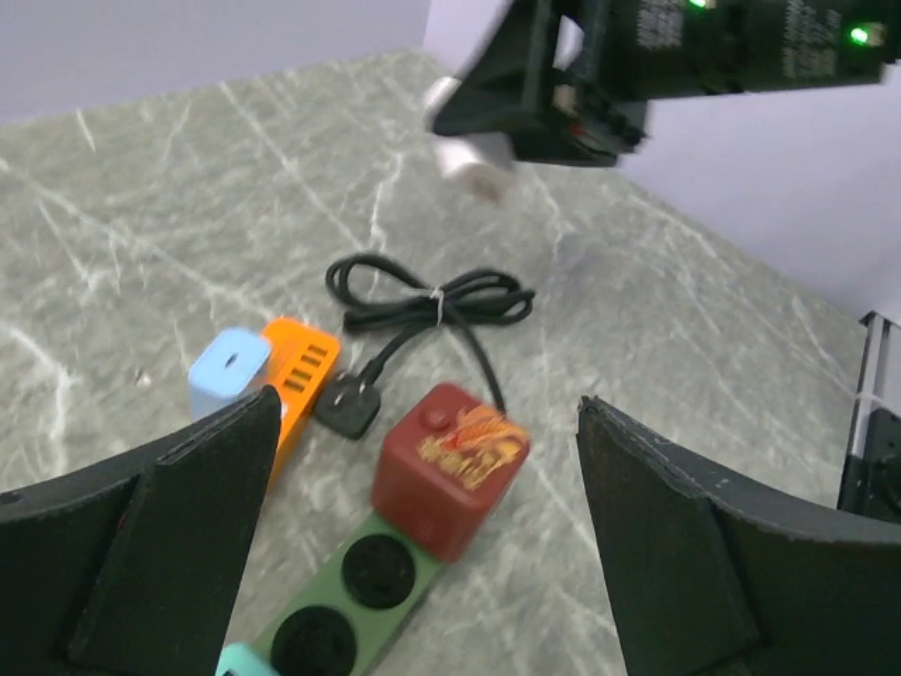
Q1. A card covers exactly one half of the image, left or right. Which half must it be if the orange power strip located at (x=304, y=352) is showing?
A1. Right.

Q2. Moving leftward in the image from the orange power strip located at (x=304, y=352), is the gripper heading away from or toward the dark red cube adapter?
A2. Away from.

